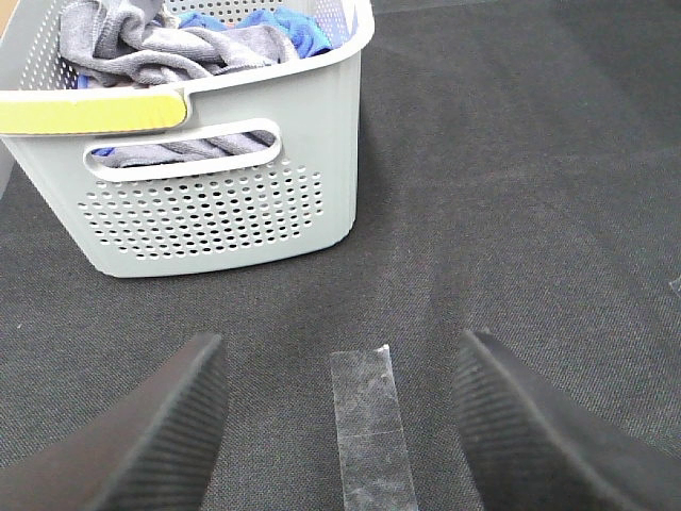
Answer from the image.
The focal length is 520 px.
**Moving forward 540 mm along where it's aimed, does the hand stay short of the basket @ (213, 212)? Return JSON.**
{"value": false}

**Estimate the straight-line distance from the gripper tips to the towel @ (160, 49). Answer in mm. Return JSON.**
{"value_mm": 410}

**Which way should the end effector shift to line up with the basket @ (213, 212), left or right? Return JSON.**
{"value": "left"}

